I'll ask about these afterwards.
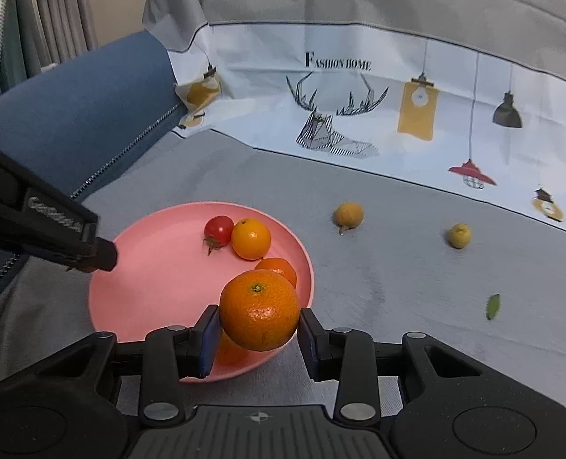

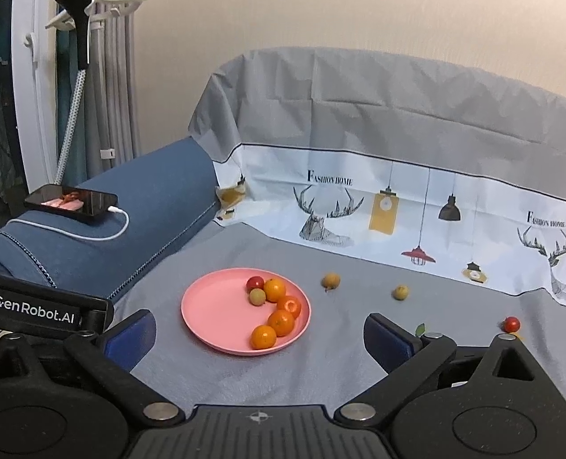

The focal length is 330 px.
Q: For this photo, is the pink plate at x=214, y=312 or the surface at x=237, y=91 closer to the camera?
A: pink plate at x=214, y=312
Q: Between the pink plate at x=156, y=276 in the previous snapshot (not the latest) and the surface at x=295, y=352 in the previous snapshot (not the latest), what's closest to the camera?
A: surface at x=295, y=352 in the previous snapshot (not the latest)
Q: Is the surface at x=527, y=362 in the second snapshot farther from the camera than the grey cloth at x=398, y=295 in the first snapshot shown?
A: No
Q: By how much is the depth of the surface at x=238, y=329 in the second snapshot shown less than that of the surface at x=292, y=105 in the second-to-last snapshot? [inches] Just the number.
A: 3.5
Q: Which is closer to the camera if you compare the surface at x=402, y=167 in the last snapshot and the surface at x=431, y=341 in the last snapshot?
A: surface at x=431, y=341 in the last snapshot
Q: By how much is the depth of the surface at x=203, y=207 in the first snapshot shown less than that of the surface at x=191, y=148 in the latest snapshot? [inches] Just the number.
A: 17.8
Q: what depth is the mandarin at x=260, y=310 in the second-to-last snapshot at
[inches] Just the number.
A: 4.8
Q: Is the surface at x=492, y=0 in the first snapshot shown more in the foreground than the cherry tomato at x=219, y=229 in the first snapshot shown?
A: No
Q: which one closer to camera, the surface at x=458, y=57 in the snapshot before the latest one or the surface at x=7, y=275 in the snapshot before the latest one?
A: surface at x=7, y=275 in the snapshot before the latest one
